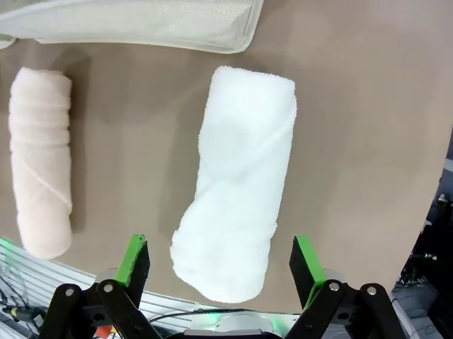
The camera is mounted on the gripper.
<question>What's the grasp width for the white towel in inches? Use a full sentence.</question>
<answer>Width-wise, the white towel comes in at 2.9 inches.</answer>
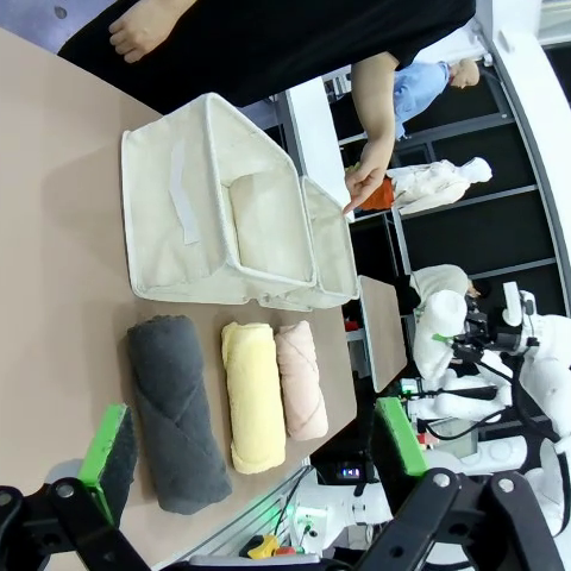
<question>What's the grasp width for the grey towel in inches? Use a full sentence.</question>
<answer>Width-wise, the grey towel comes in at 3.0 inches.</answer>
